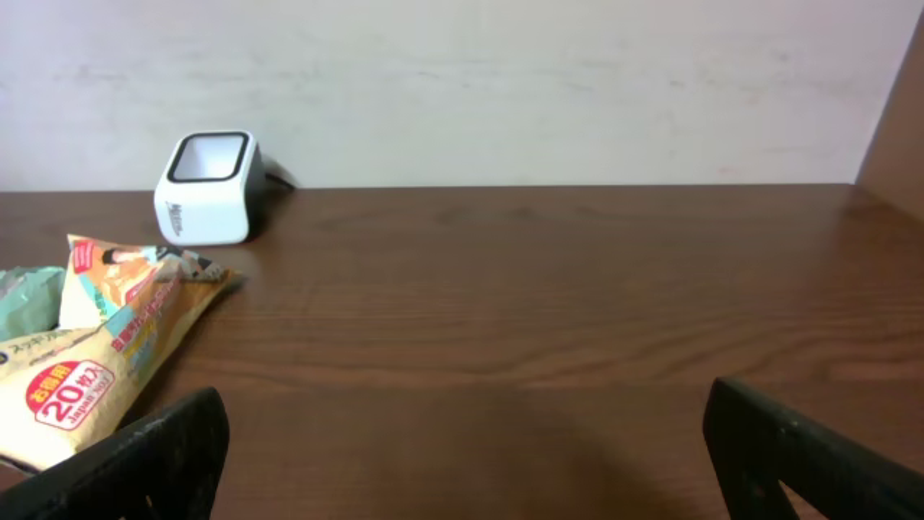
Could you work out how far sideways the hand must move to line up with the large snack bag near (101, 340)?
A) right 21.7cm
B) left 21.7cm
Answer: B
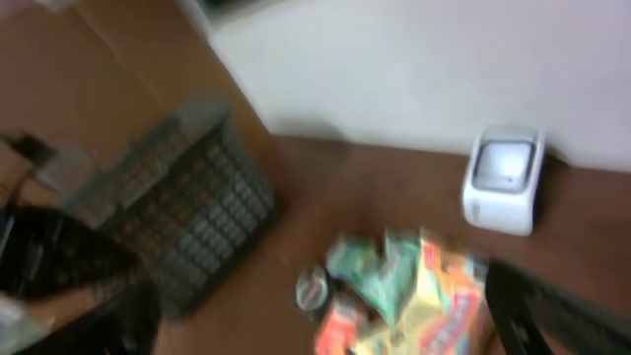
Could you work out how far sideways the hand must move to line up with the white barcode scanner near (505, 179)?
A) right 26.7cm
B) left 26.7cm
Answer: A
